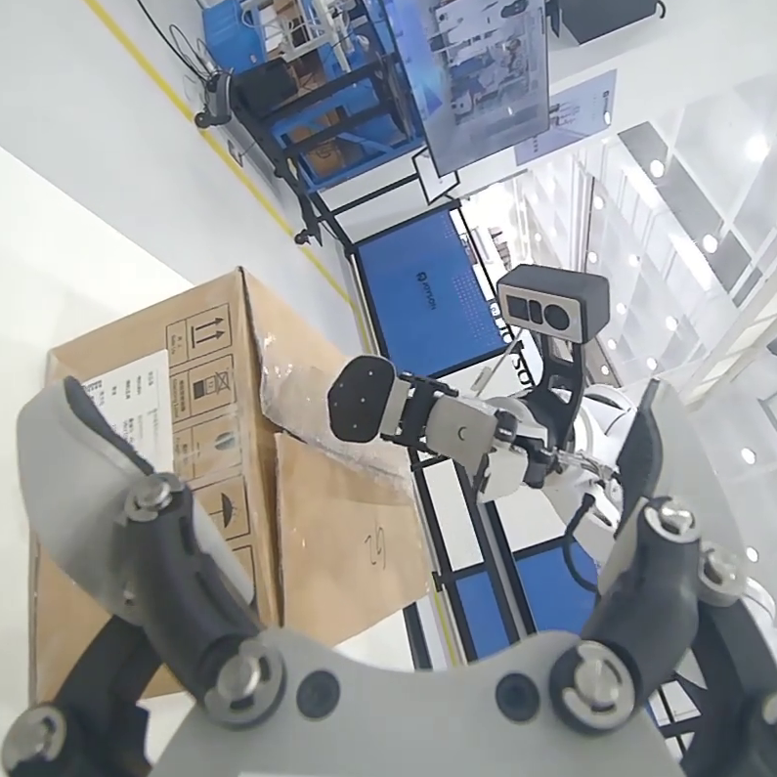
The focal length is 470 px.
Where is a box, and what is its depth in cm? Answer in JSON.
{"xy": [246, 469], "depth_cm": 25.5}
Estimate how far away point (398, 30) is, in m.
2.235
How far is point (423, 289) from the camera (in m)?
3.750
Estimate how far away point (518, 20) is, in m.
2.360
